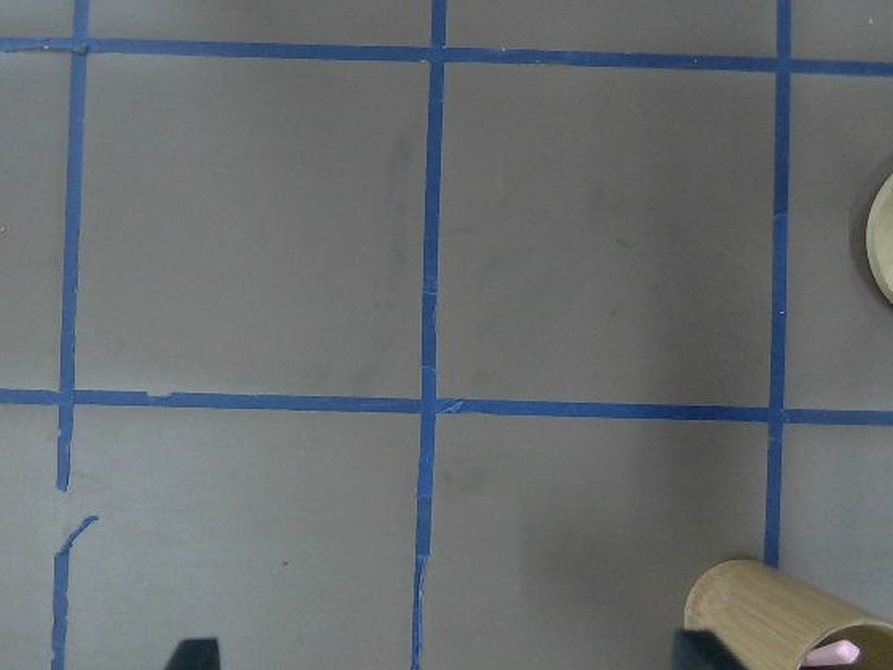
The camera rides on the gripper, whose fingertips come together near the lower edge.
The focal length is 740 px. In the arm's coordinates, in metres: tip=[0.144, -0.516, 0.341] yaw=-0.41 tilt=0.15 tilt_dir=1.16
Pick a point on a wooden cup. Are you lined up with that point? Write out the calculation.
Wooden cup: pixel (768, 613)
Where the gripper would land: (407, 494)
Gap right in the picture ≈ 0.202 m
Gap up in the picture ≈ -0.064 m
Picture right, in the arm's axes = (cos(yaw), sin(yaw)) = (cos(-0.41), sin(-0.41)) = (0.917, -0.399)
Picture up, in the arm's axes = (-sin(yaw), cos(yaw)) = (0.399, 0.917)
Move = gap right × picture right + gap up × picture up = 0.202 × (0.917, -0.399) + (-0.064) × (0.399, 0.917) = (0.160, -0.139) m
Target = tip + move = (0.144, -0.516) + (0.160, -0.139) = (0.304, -0.655) m
Length of the move = √(0.160² + (-0.139)²) = 0.212 m
Lined up (within 0.02 m)? 0.212 ≥ 0.02, so no
